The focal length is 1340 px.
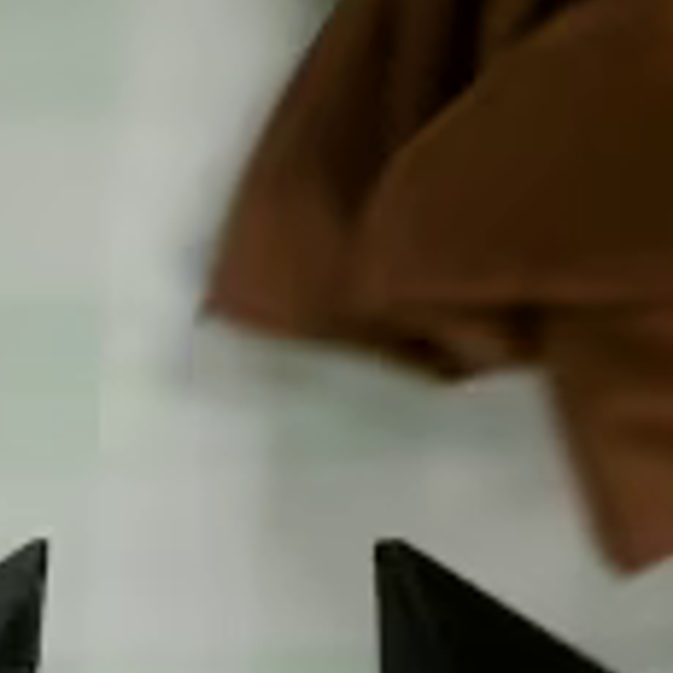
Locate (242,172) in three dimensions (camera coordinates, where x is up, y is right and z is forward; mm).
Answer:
(40, -23, 327)

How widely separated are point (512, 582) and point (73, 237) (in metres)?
0.14

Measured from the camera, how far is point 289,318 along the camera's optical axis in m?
0.32

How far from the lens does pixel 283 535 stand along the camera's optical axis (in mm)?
327

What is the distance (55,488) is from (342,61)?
4.84 inches

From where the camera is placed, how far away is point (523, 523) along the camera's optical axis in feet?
1.11

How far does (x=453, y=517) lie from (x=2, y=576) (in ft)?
0.58

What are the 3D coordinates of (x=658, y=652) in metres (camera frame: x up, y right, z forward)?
(-0.078, 0.079, 0.341)

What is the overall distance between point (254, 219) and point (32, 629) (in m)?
0.16

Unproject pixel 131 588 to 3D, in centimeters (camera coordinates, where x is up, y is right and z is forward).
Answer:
(-6.1, -4.9, 32.1)

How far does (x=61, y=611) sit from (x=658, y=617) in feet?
0.48

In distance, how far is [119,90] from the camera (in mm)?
321

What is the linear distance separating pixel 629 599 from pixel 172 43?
0.580 feet

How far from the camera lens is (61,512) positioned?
1.044 ft

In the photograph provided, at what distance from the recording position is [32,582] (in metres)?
0.17

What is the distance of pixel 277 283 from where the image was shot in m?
0.32

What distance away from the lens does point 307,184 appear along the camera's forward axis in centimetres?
32.0

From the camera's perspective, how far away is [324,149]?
1.050ft
